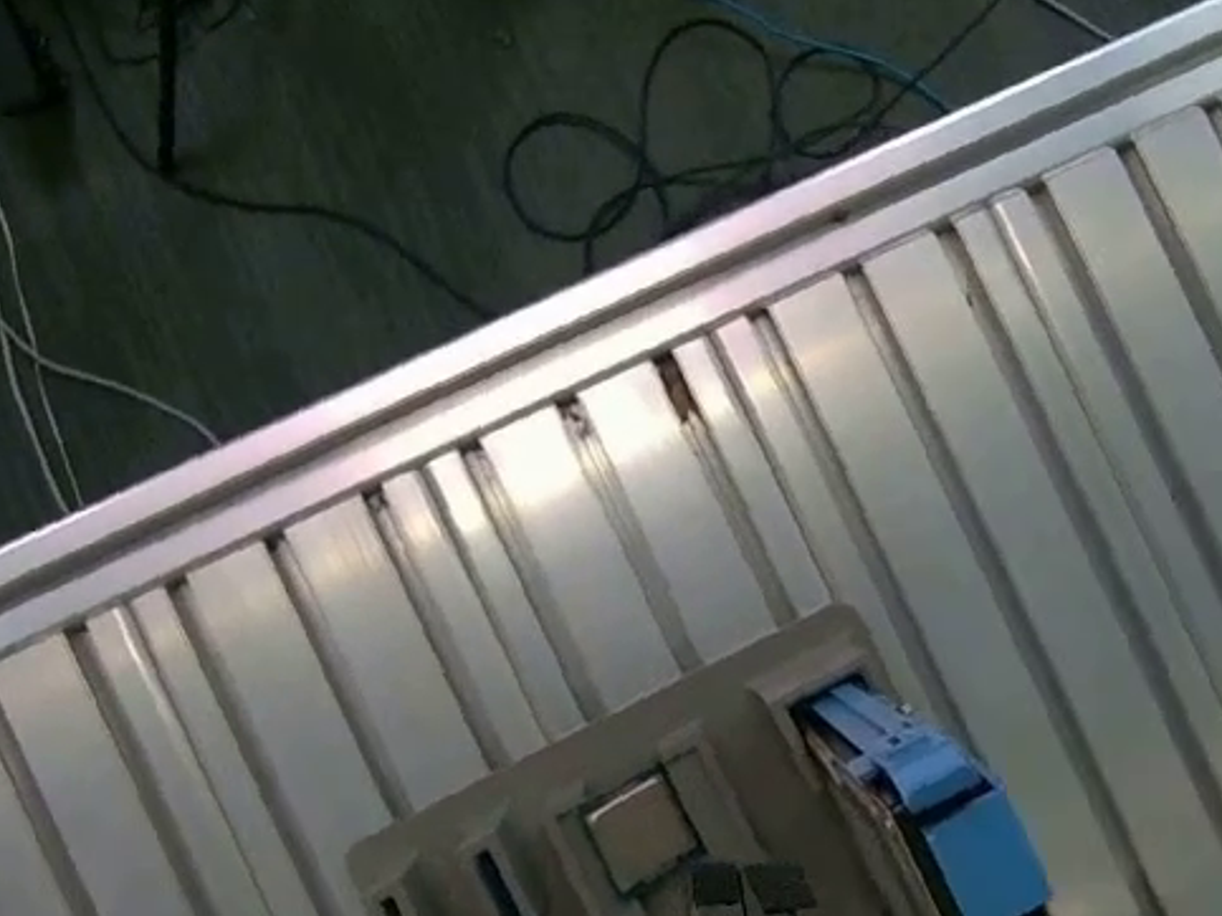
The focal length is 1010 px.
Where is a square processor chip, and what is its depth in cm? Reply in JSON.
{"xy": [628, 836], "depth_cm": 35.6}
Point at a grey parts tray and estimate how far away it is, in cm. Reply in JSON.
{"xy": [709, 740], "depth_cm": 36.7}
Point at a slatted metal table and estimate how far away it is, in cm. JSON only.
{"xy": [1086, 411], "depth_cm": 38.9}
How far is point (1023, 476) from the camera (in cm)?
38.5
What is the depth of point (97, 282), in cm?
120.4
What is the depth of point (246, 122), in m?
1.213
